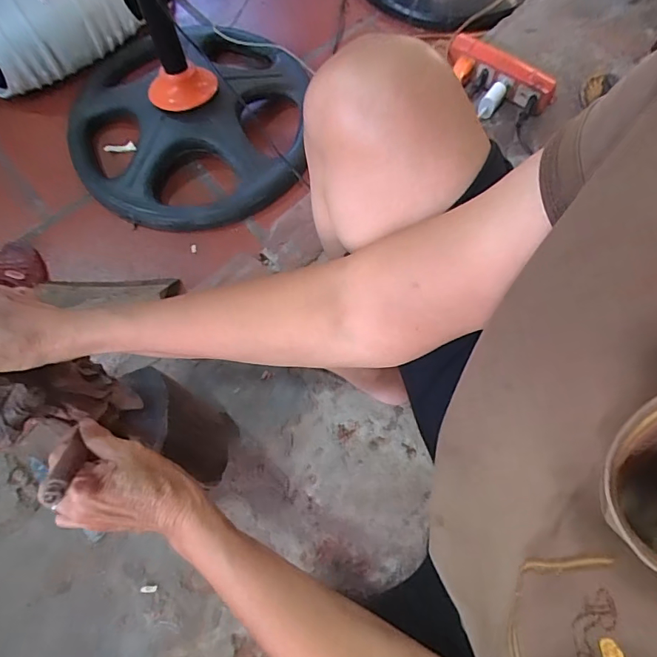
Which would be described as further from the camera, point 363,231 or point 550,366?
point 363,231

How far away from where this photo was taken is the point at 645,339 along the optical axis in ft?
0.628

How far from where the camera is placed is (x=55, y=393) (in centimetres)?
38.6

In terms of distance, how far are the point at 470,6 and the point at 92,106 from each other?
0.748 meters

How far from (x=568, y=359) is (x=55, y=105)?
96.4cm

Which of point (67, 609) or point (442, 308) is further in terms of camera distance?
point (67, 609)

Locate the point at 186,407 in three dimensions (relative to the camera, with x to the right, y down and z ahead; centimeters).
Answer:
(-15.8, 8.8, 50.6)

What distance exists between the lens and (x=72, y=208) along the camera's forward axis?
768 millimetres

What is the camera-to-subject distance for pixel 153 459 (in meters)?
0.364

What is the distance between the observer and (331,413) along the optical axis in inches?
24.92

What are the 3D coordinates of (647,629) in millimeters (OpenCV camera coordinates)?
(112, 106, 159)

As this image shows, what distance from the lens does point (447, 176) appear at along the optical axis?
292 millimetres

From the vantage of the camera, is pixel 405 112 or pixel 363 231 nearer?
pixel 405 112

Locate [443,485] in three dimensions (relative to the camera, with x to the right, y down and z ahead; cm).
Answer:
(7.0, 9.5, 27.6)

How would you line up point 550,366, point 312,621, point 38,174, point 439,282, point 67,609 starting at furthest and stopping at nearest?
1. point 38,174
2. point 67,609
3. point 312,621
4. point 439,282
5. point 550,366

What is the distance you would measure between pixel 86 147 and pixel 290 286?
2.175ft

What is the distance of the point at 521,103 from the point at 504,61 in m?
0.078

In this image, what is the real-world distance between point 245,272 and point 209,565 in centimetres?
44.6

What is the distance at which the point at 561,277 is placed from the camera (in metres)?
0.204

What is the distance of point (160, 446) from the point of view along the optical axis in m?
0.457

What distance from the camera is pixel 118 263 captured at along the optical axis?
77.2cm

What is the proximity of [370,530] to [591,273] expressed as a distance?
49.1cm

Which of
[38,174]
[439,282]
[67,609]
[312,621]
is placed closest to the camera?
[439,282]
